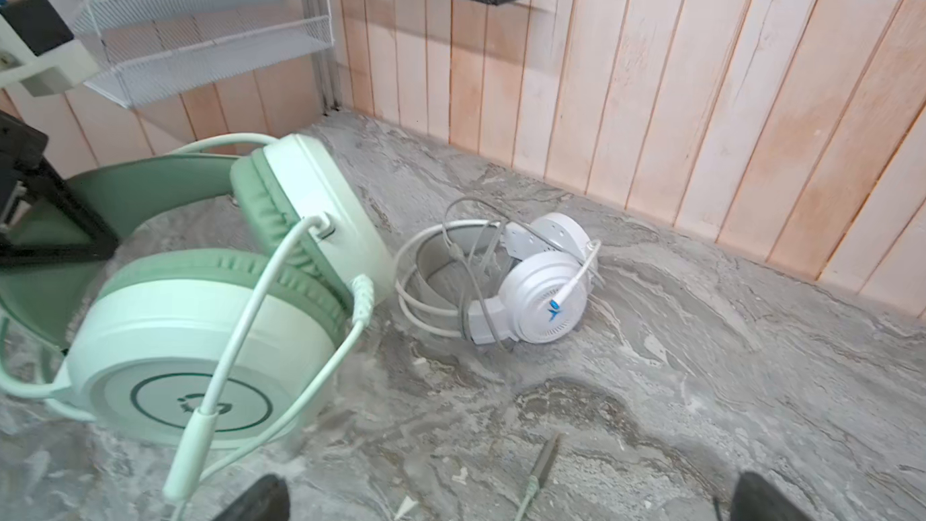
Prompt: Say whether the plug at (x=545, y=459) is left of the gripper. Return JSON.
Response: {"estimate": false}

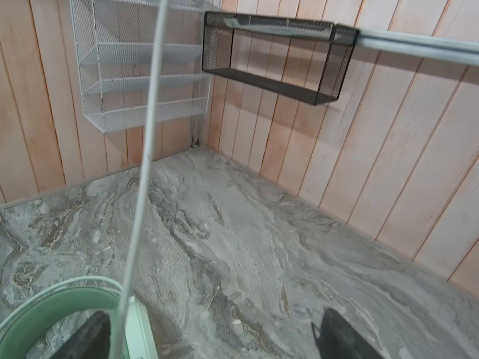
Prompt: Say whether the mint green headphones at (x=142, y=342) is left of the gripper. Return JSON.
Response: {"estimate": true}

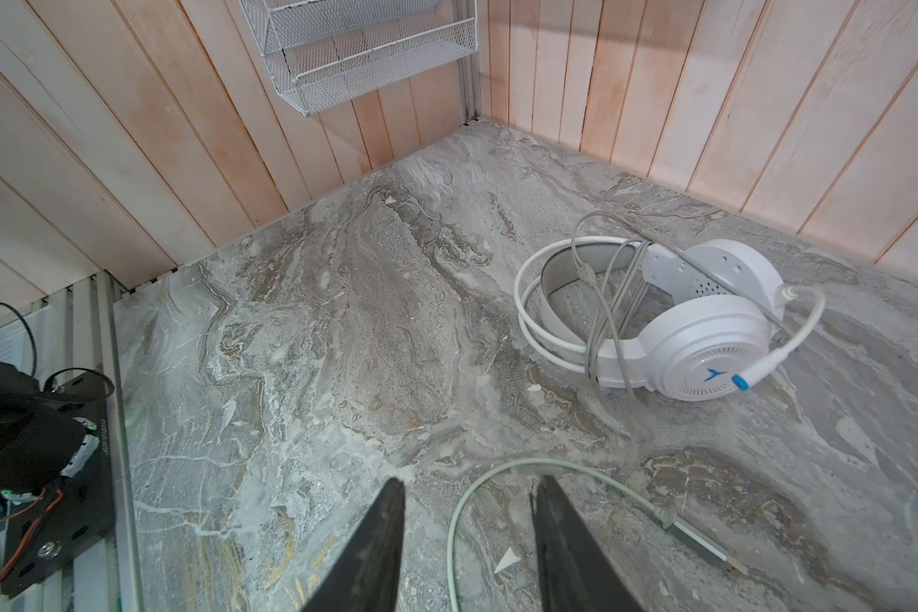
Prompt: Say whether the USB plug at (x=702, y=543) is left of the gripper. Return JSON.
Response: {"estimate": false}

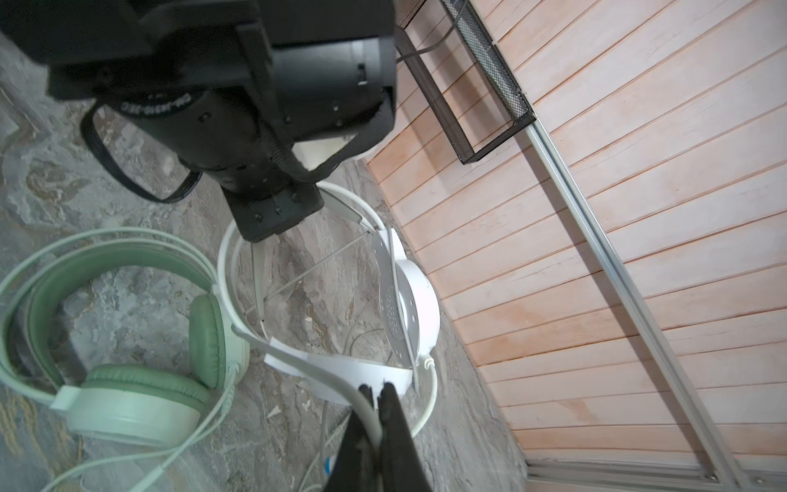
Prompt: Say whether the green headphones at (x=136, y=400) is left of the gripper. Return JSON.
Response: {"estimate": true}

